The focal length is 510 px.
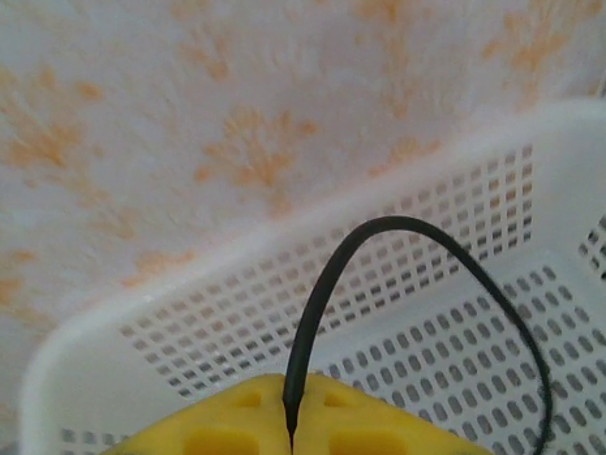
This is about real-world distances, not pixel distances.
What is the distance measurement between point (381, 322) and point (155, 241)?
0.512ft

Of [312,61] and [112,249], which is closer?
[312,61]

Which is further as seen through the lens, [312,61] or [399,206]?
[399,206]

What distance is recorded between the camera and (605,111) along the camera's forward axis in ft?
0.864

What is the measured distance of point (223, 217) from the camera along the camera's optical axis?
25.5 centimetres

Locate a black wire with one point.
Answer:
[448, 243]

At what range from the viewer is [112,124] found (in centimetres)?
19.1

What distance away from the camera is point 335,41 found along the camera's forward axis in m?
0.197

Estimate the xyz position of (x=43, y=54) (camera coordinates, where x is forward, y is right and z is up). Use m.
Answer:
(0.161, -0.084, 0.056)

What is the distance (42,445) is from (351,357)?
0.580 ft

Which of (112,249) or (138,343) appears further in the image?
(138,343)

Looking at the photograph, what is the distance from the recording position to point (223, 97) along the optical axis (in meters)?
0.199

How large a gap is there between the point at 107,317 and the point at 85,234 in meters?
0.058

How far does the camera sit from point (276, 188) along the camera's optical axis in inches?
9.99

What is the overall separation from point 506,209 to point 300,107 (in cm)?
15.8

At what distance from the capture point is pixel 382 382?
31.5 centimetres

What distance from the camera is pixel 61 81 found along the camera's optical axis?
17.0 cm

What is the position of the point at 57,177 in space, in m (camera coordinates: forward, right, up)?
(0.201, -0.098, 0.020)
